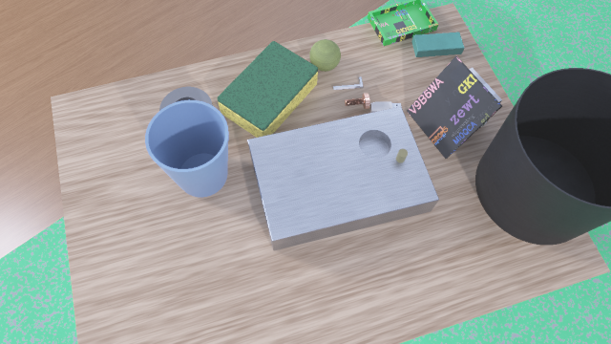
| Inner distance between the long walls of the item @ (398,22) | 4.6 cm |
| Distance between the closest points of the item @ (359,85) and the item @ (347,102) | 1.6 cm |
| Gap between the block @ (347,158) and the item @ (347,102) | 2.3 cm |
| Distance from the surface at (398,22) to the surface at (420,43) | 5.1 cm |
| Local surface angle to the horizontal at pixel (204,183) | 82 degrees |
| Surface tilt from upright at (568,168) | 90 degrees |
